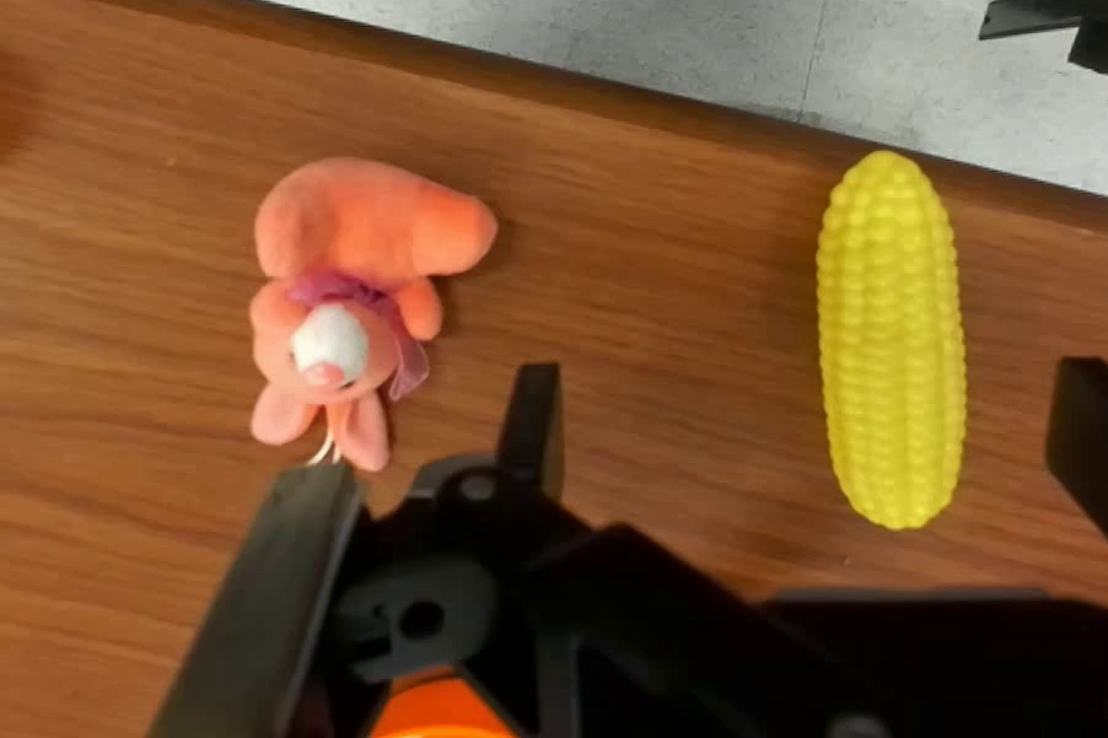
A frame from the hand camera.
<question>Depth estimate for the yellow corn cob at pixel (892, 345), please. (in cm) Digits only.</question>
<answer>20.0</answer>
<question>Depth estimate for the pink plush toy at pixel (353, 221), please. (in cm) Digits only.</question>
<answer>21.2</answer>
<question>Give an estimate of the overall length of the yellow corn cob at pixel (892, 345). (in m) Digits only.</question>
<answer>0.089</answer>
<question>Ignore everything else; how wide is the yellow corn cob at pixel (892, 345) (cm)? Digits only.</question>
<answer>3.2</answer>
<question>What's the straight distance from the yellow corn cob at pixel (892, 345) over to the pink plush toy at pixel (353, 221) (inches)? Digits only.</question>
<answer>5.0</answer>
